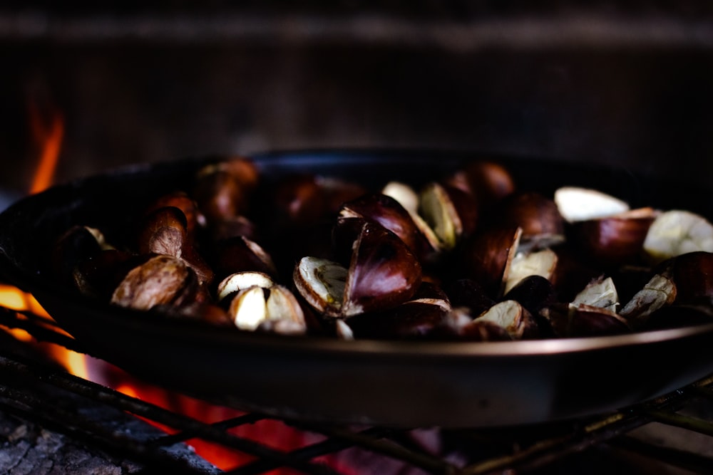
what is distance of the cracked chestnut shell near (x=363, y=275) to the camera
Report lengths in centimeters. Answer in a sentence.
The cracked chestnut shell near (x=363, y=275) appears at a camera distance of 31.4 cm.
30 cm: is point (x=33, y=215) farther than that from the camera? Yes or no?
Yes
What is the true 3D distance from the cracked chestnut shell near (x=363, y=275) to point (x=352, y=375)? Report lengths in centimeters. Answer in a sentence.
The cracked chestnut shell near (x=363, y=275) and point (x=352, y=375) are 4.4 cm apart.
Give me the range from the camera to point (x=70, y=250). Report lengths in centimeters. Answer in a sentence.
In this image, the depth of point (x=70, y=250) is roughly 34.5 cm.
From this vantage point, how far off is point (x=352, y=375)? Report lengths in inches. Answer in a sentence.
Point (x=352, y=375) appears at a camera distance of 11.0 in.
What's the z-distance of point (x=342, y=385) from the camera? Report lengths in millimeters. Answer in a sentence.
Looking through the camera, point (x=342, y=385) is about 282 mm away.
